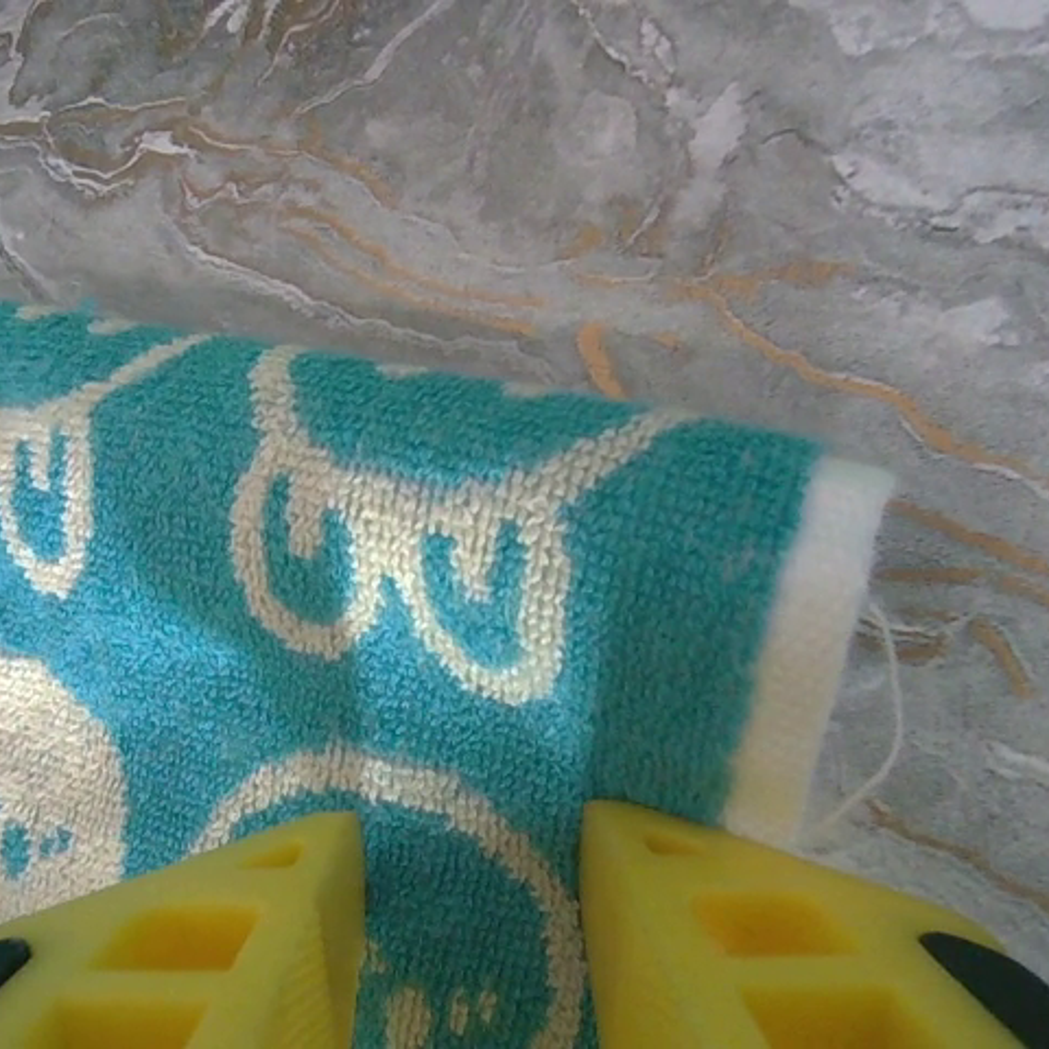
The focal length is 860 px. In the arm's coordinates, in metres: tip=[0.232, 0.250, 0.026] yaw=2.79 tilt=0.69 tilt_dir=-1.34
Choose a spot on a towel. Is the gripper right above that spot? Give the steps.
Towel: at (127, 595)
Going straight down, the gripper lands at: (473, 848)
Offset right in the picture ≈ -0.041 m
Offset up in the picture ≈ 0.029 m
Picture right, in the arm's axes = (cos(yaw), sin(yaw)) = (cos(2.79), sin(2.79)) = (-0.939, 0.344)
Picture up, in the arm's axes = (-sin(yaw), cos(yaw)) = (-0.344, -0.939)
Move = offset right × picture right + offset up × picture up = -0.041 × (-0.939, 0.344) + 0.029 × (-0.344, -0.939) = (0.029, -0.041) m
Target = tip + move = (0.232, 0.250) + (0.029, -0.041) = (0.261, 0.209) m
Length of the move = √(0.029² + (-0.041)²) = 0.050 m
Lined up (within 0.02 m)? 0.050 ≥ 0.02, so no
